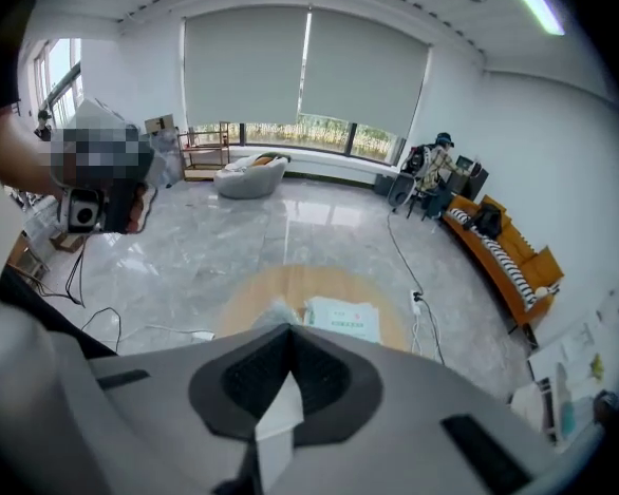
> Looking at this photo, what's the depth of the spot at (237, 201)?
1.68 m
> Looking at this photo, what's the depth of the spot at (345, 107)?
1.85 m
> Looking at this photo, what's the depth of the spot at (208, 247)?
1.13 m
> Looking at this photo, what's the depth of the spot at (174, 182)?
1.89 m
